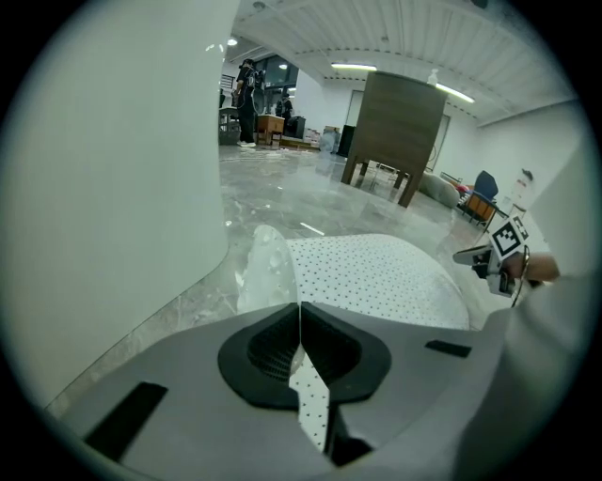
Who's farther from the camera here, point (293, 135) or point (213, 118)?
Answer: point (293, 135)
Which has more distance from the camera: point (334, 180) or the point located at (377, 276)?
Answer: point (334, 180)
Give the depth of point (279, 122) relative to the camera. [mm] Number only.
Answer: 2992
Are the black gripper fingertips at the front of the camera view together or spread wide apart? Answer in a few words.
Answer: Together at the tips
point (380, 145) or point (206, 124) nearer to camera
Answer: point (206, 124)
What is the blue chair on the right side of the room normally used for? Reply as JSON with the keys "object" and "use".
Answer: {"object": "chair", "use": "sitting on"}
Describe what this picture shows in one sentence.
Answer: A fisheye view from a gripper with black fingertips shows a white dotted surface in front of it, with a shiny tiled floor, wooden furniture, a chair and people in a large white room beyond.
